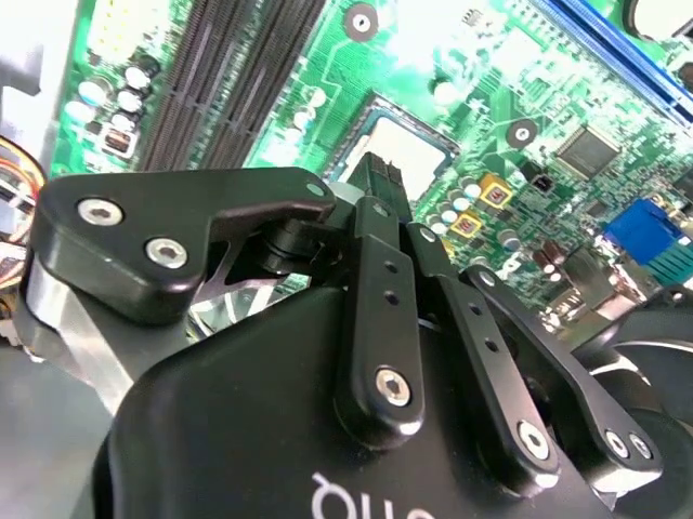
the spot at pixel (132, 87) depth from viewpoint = 14 cm.
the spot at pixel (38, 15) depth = 15 cm.
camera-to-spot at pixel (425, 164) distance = 17 cm.
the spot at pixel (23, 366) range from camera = 23 cm.
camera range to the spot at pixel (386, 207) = 13 cm.
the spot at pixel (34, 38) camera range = 15 cm.
